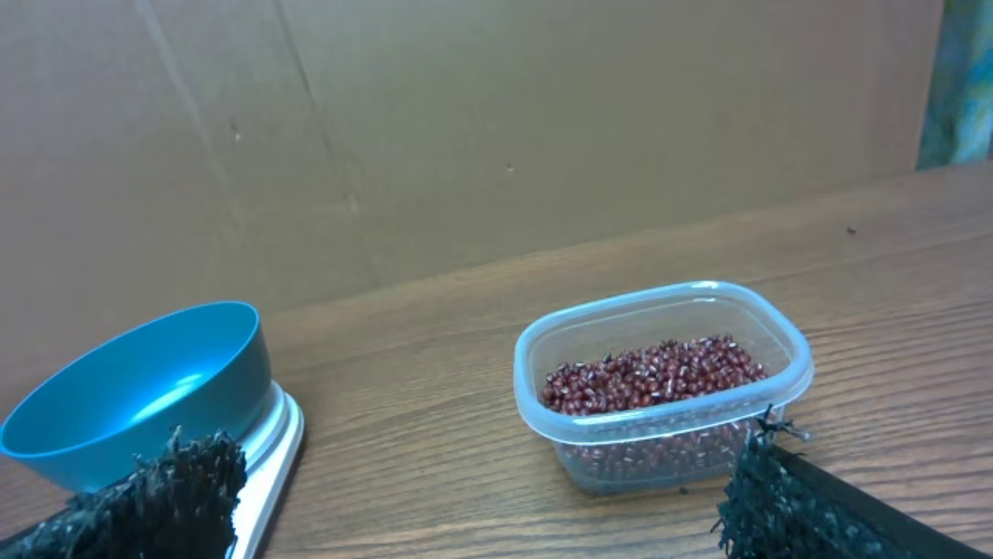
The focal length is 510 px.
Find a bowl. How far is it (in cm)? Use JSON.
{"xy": [671, 443], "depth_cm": 26.1}
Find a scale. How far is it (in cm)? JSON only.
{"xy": [270, 440], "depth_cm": 36.4}
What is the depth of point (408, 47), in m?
0.528
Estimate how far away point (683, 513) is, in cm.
27.5
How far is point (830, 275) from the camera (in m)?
0.439
